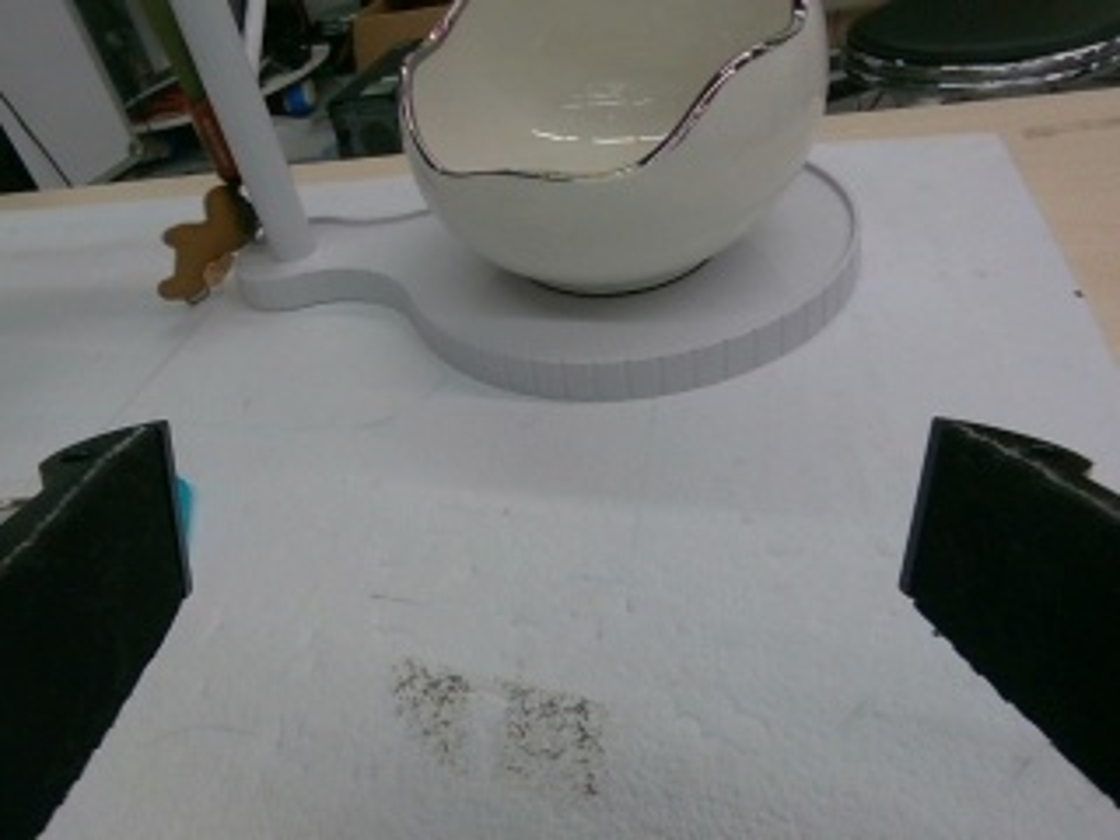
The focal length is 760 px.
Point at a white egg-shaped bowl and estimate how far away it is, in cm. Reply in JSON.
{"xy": [607, 117], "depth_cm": 28.7}
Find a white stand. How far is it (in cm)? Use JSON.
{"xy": [558, 344], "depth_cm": 24.6}
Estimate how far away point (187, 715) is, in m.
0.185
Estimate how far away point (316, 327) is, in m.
0.312
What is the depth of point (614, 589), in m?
0.187
